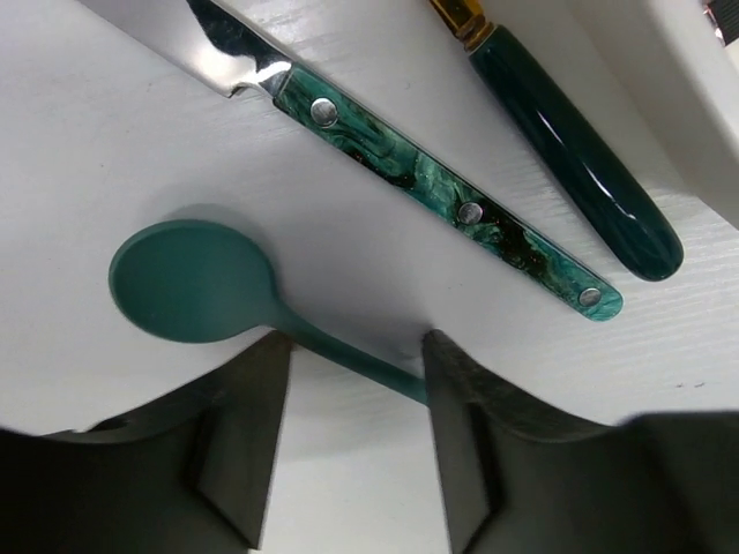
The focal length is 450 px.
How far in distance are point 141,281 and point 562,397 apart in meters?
0.146

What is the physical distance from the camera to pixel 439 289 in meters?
0.141

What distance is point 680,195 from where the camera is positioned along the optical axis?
12.4cm

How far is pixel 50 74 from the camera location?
0.368ft

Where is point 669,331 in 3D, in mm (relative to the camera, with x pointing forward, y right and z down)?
(147, 97, 16)

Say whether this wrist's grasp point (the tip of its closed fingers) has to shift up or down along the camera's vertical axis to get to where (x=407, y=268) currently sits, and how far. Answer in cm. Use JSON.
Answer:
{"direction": "up", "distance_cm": 2.1}

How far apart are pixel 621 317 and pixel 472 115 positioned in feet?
0.270

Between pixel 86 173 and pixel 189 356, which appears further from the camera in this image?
pixel 189 356

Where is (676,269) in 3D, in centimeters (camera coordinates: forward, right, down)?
(12.6, 8.5, -0.4)

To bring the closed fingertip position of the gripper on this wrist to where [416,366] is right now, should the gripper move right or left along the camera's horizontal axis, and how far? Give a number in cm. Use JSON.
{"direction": "right", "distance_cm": 2.1}

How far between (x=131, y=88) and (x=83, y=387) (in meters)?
0.111

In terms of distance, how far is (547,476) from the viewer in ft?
0.158

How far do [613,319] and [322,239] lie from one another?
0.096 meters

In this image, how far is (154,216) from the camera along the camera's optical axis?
0.428 feet

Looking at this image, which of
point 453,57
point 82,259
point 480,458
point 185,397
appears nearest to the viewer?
point 480,458

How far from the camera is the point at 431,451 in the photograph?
17.7cm

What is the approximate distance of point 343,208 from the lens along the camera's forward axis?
129mm

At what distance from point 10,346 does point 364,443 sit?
0.131 meters

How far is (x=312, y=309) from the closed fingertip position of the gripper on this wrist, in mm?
16

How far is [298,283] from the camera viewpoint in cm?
14.1

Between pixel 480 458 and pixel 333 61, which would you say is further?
pixel 333 61

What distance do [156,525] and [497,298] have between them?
11.0cm

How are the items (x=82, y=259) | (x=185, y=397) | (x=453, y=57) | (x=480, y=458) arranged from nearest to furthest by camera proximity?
(x=480, y=458), (x=185, y=397), (x=453, y=57), (x=82, y=259)

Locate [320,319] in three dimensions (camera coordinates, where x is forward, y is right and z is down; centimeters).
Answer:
(14.8, -1.7, 1.2)

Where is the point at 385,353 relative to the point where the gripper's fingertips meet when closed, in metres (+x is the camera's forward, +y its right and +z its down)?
(0.005, 0.010, 0.008)

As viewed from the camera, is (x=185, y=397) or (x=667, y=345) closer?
(x=185, y=397)

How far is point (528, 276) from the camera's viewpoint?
13.2 centimetres
